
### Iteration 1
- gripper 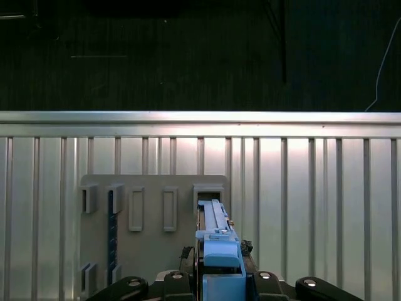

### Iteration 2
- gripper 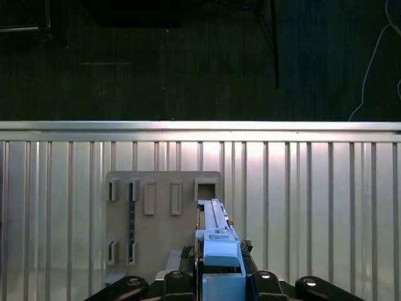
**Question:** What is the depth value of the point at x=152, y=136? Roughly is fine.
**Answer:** Approx. 45 centimeters.

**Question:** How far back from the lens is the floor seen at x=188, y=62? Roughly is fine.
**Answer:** Approx. 126 centimeters.

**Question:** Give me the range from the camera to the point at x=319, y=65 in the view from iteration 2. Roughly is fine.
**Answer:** Approx. 126 centimeters.

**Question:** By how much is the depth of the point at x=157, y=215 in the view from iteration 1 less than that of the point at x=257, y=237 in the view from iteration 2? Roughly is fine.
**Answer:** 11 centimeters.

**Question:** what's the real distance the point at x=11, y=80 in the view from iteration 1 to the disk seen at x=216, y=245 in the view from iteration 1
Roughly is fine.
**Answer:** Approx. 143 centimeters.

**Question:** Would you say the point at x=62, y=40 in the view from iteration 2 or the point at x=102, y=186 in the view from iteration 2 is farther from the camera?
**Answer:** The point at x=62, y=40 in the view from iteration 2.

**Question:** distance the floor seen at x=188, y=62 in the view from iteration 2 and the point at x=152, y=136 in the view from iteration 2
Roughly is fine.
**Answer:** Approx. 92 centimeters.

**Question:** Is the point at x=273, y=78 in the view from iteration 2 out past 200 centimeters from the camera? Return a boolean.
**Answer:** False

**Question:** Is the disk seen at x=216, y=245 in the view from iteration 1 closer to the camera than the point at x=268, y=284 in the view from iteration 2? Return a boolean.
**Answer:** False

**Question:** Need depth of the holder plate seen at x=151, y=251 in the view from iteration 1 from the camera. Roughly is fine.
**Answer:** Approx. 34 centimeters.

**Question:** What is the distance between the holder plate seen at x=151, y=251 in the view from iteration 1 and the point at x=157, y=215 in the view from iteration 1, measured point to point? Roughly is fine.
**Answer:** Approx. 5 centimeters.

